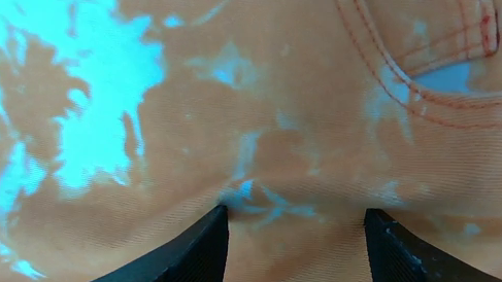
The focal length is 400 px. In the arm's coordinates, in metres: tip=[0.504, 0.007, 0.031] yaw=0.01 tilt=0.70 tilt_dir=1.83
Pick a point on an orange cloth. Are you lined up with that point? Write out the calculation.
Orange cloth: at (300, 70)
Where the gripper would land, going straight down: (295, 217)
Offset right in the picture ≈ 0.004 m
Offset up in the picture ≈ 0.053 m
Picture right, in the arm's axes = (cos(yaw), sin(yaw)) = (cos(0.01), sin(0.01)) = (1.000, 0.010)
Picture up, in the arm's axes = (-sin(yaw), cos(yaw)) = (-0.010, 1.000)
Move = offset right × picture right + offset up × picture up = 0.004 × (1.000, 0.010) + 0.053 × (-0.010, 1.000) = (0.003, 0.053) m
Goal = tip + move = (0.504, 0.007) + (0.003, 0.053) = (0.507, 0.060) m
Distance to move = √(0.003² + 0.053²) = 0.053 m
Lined up (within 0.02 m)? 0.053 ≥ 0.02, so no
